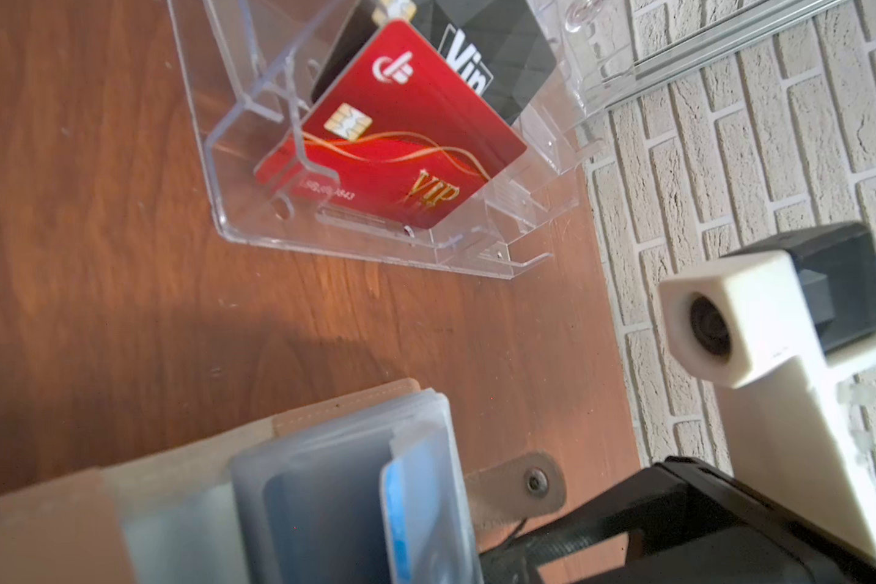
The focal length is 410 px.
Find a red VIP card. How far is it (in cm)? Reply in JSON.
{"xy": [414, 143], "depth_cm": 12.3}
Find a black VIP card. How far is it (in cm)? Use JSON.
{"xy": [467, 8], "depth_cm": 10.6}
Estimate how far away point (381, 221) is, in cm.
15.3
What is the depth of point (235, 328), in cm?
9.9
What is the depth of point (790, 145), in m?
0.589
